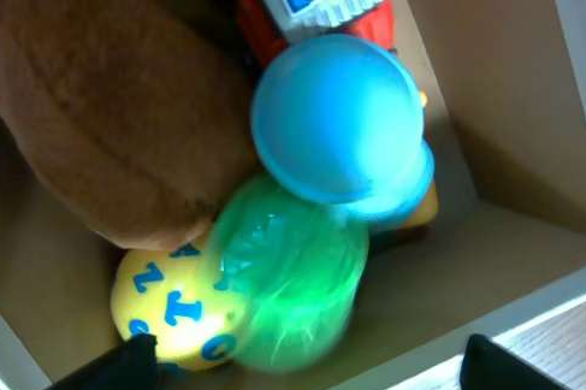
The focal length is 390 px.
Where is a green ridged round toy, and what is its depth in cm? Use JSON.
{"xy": [289, 246], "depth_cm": 12.3}
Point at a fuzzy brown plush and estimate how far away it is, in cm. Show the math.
Location: (114, 92)
Edge pixels: (34, 171), (179, 22)
Size in the image = sqrt((179 - 34)^2 + (171 - 22)^2) = 208 px
Physical size ≈ 6.2 cm
Distance from the camera = focal length * physical size / size in the image = 390 * 6.2 / 208 = 11.6 cm
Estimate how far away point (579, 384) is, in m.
0.249
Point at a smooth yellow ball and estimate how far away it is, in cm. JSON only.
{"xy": [169, 305], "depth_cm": 14.2}
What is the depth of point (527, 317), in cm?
11.7
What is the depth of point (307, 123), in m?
0.109
